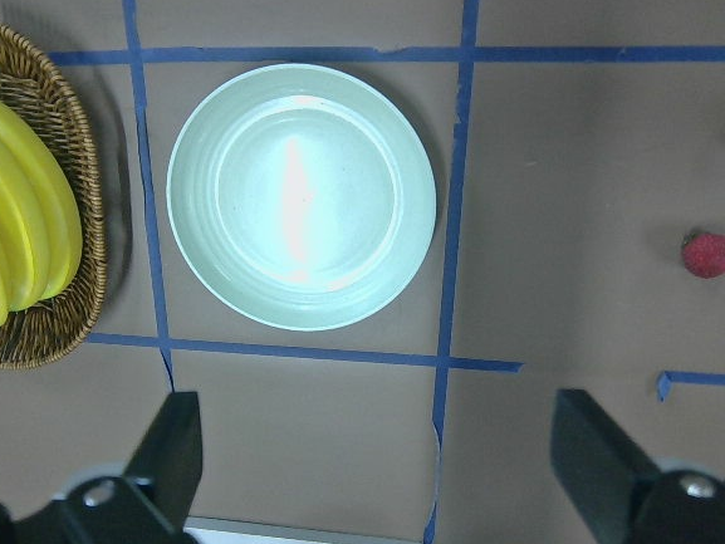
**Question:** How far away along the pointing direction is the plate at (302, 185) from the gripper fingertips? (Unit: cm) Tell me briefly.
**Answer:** Still 29.0 cm.

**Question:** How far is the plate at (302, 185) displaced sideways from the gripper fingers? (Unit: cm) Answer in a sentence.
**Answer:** My estimate is 4.0 cm left.

